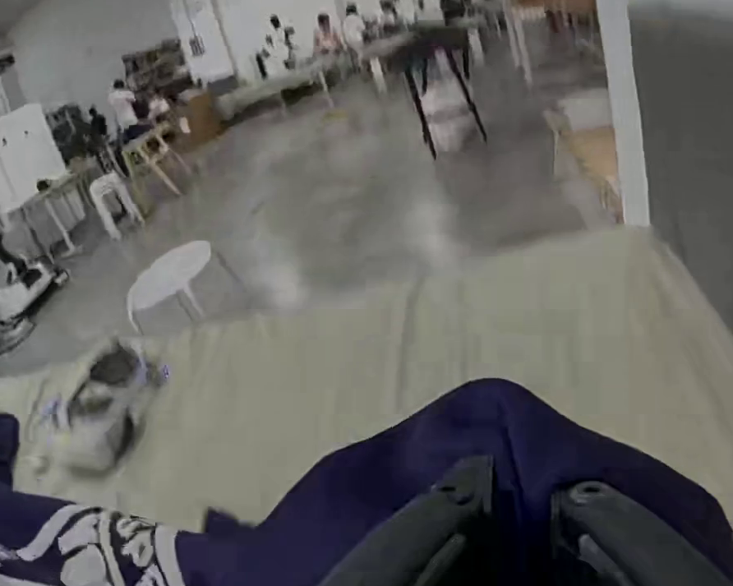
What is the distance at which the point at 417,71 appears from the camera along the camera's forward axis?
2.590 m

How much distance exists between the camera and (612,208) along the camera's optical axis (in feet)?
5.283

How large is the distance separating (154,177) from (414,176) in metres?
3.326

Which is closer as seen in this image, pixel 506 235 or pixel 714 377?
pixel 714 377

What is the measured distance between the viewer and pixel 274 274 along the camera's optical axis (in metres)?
2.257

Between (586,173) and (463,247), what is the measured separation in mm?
711

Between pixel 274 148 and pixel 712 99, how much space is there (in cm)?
458.7

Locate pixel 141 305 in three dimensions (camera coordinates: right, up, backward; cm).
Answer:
(-65.7, -4.3, -129.1)

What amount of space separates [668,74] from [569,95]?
3031mm

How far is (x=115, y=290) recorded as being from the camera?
301.0cm

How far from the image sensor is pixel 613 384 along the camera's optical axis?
46.5cm

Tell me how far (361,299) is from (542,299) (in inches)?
12.55

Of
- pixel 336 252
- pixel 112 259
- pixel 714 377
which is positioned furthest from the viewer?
pixel 112 259

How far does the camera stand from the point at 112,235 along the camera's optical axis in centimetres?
408.9

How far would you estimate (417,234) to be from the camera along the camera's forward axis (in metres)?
2.054

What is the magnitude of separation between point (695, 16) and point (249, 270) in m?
2.254

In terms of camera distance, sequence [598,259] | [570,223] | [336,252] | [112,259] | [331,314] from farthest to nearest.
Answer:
[112,259] > [336,252] > [570,223] > [331,314] > [598,259]

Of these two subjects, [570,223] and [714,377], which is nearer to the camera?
[714,377]

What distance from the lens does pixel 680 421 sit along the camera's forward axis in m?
0.387

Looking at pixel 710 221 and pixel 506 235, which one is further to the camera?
pixel 506 235

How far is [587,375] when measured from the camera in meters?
0.491

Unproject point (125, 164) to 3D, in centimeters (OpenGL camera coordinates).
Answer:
(-262.4, 123.4, -453.8)

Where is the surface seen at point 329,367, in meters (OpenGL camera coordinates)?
(-0.057, -0.109, -0.697)
